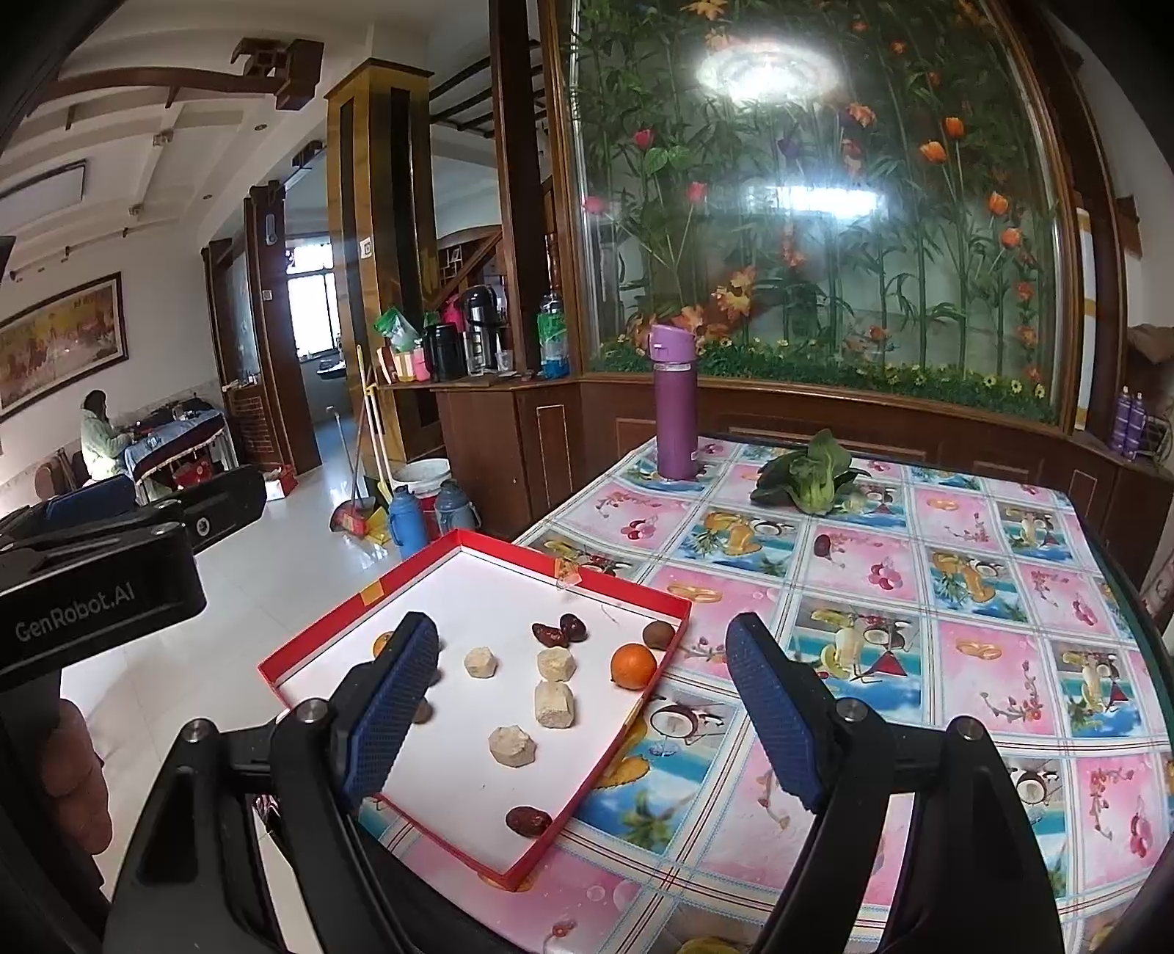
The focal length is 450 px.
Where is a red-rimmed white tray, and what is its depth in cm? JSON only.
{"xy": [483, 591], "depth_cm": 41.9}
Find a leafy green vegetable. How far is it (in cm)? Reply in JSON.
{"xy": [808, 478], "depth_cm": 49.8}
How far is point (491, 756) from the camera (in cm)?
25.4
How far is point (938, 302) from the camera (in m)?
0.98
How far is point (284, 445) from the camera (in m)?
3.12
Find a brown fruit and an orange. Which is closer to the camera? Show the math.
Brown fruit: at (523, 820), depth ≈ 20.0 cm
Orange: at (633, 667), depth ≈ 29.6 cm
Depths: 20.0 < 29.6
Closer: brown fruit
